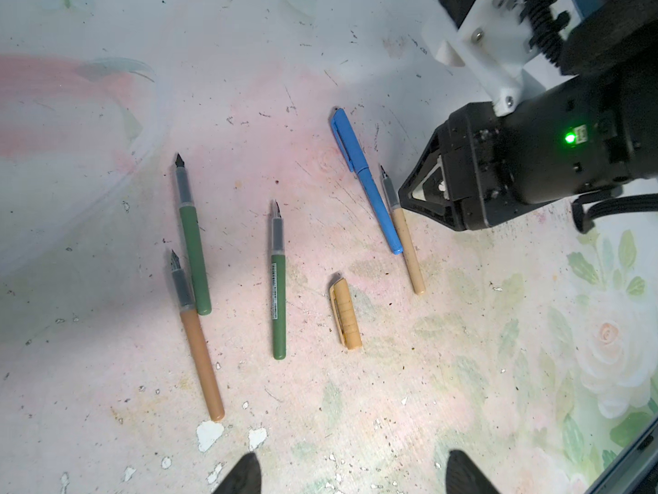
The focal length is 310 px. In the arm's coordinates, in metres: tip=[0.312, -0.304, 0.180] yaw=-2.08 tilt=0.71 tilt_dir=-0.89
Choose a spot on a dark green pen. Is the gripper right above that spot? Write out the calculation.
Dark green pen: at (279, 301)
Going straight down, the gripper lands at: (292, 385)
Gap right in the image ≈ -0.013 m
Gap up in the image ≈ 0.062 m
Image right, in the arm's axes = (cos(yaw), sin(yaw)) = (cos(-2.08), sin(-2.08)) = (-0.487, -0.873)
Image up, in the arm's axes = (-sin(yaw), cos(yaw)) = (0.873, -0.487)
Move = gap right × image right + gap up × image up = -0.013 × (-0.487, -0.873) + 0.062 × (0.873, -0.487) = (0.060, -0.019) m
Goal = tip + move = (0.312, -0.304) + (0.060, -0.019) = (0.372, -0.323) m
Length of the move = √(0.060² + (-0.019)²) = 0.063 m
Lined up (within 0.02 m)? 0.063 ≥ 0.02, so no
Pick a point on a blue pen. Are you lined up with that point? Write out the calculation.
Blue pen: at (343, 133)
Going straight down, the gripper lands at: (292, 385)
Gap right in the image ≈ 0.038 m
Gap up in the image ≈ 0.209 m
Image right, in the arm's axes = (cos(yaw), sin(yaw)) = (cos(-2.08), sin(-2.08)) = (-0.487, -0.873)
Image up, in the arm's axes = (-sin(yaw), cos(yaw)) = (0.873, -0.487)
Move = gap right × image right + gap up × image up = 0.038 × (-0.487, -0.873) + 0.209 × (0.873, -0.487) = (0.164, -0.135) m
Goal = tip + move = (0.312, -0.304) + (0.164, -0.135) = (0.476, -0.439) m
Length of the move = √(0.164² + (-0.135)²) = 0.212 m
Lined up (within 0.02 m)? 0.212 ≥ 0.02, so no
